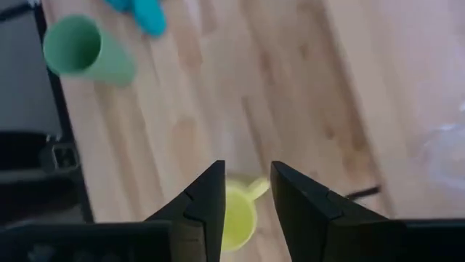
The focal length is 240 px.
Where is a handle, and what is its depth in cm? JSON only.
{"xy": [259, 186], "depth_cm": 38.1}
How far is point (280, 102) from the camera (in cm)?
40.5
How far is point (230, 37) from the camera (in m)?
0.42
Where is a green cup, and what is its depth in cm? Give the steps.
Position in the image: (84, 54)
Endpoints: (85, 77), (95, 23)
Apparent span = √((95 - 85)² + (77 - 23)²) = 55 px
Real span ≈ 7.7 cm
Depth = focal length × real span / apparent span = 240 × 7.7 / 55 = 33.6 cm
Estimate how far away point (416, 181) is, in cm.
24.5
